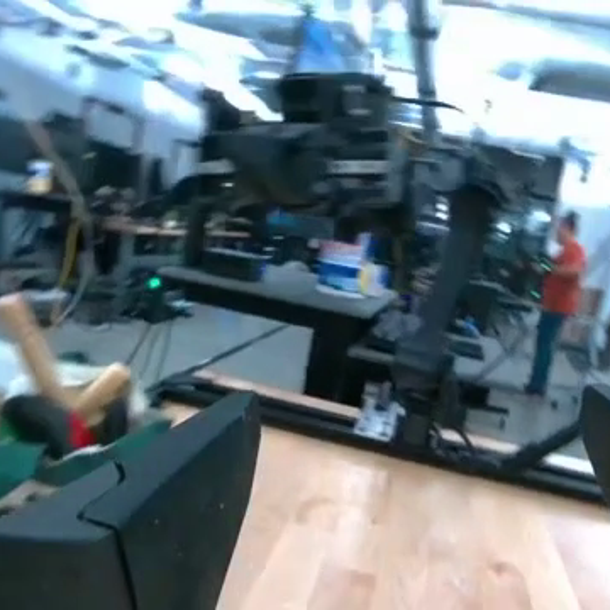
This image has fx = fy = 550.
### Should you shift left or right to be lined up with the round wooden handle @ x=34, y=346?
Left

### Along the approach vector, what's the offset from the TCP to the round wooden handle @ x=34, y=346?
About 0.234 meters

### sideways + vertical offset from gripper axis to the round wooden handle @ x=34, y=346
Left: 0.230 meters, down: 0.090 meters

